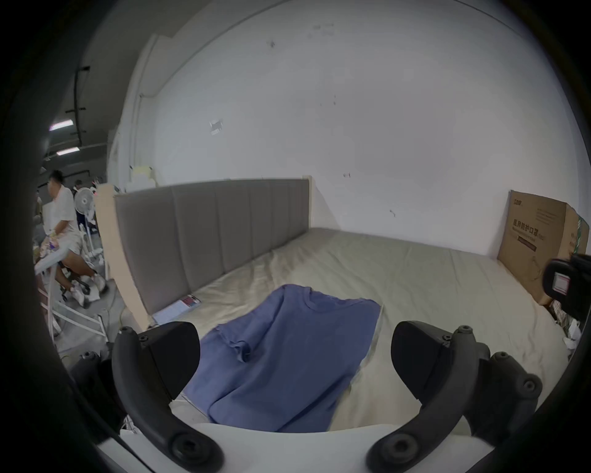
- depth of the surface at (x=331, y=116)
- 1020 mm
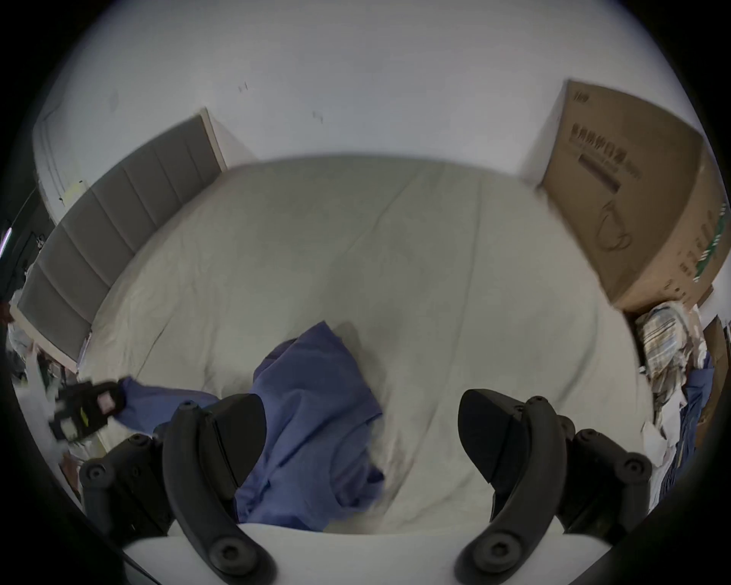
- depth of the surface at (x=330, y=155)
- 717 mm
